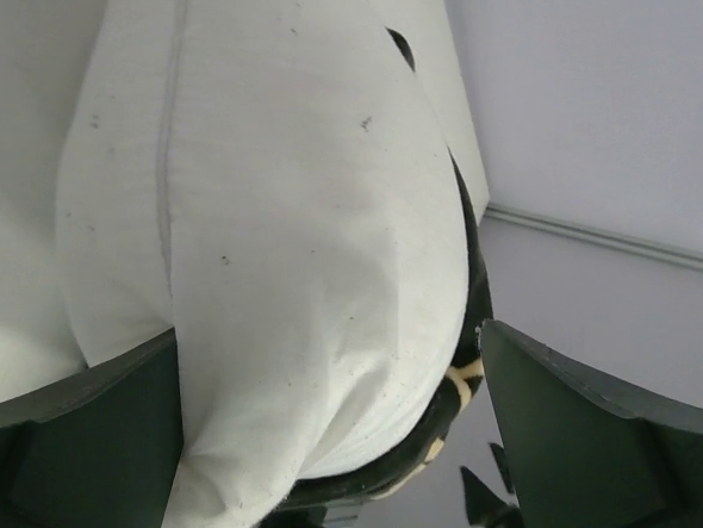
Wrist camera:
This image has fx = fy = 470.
the surface at (509, 44) / the pillow at (285, 218) distance (centimeters): 70
distance camera to the pillow at (285, 218) (centimeters): 14
distance between the surface at (540, 474) and the surface at (0, 426) (centimeters): 10
which nearer the surface at (509, 44) vs the surface at (147, 432): surface at (147, 432)
distant one of the surface at (72, 99), the surface at (487, 337): surface at (72, 99)
far object the surface at (447, 30) vs the surface at (0, 426): surface at (447, 30)
3D dist the surface at (147, 432) to the surface at (487, 337) (centimeters): 10
